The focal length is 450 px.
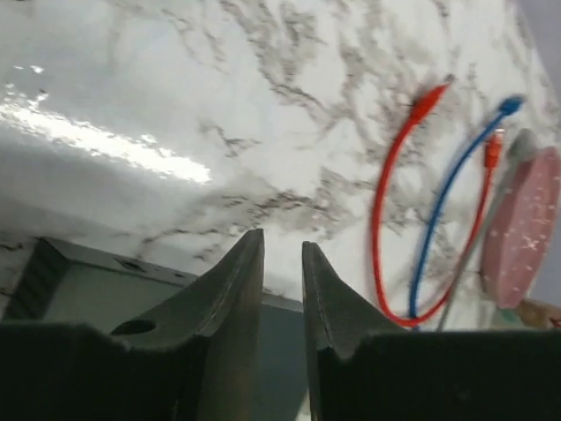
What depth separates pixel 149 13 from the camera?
16.0cm

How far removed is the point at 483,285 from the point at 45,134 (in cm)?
47.6

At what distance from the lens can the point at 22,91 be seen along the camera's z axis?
0.139 metres

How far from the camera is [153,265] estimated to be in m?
0.189

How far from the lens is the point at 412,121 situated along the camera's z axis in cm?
29.4

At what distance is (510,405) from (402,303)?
34.7 cm

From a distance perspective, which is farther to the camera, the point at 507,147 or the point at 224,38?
the point at 507,147

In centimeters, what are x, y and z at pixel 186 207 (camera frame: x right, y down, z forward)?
(-4.0, -0.2, 19.3)

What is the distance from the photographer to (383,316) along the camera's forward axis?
88 millimetres

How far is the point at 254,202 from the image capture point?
220 millimetres

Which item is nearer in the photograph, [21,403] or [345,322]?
[21,403]

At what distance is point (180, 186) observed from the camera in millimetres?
188

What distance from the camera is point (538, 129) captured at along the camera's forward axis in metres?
0.511

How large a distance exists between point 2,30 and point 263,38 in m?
0.101

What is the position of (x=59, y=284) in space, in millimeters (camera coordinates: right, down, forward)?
(-73, 24, 153)

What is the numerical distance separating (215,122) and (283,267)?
9.3 centimetres

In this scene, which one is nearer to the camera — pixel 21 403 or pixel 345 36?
pixel 21 403

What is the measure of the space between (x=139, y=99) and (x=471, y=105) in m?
0.295

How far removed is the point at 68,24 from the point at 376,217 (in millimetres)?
210

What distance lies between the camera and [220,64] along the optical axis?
186mm

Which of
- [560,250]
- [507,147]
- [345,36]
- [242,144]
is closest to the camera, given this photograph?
[242,144]

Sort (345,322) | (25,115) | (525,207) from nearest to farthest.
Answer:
(345,322) → (25,115) → (525,207)

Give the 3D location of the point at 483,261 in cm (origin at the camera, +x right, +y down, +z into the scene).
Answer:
(21.8, 5.4, 47.5)
